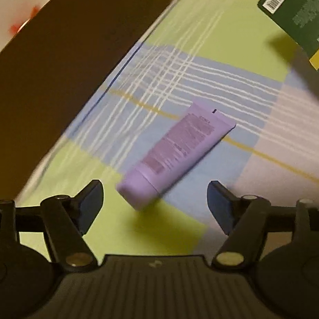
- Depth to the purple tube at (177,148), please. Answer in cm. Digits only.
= 19.5
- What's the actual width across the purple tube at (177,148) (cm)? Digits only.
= 3.4
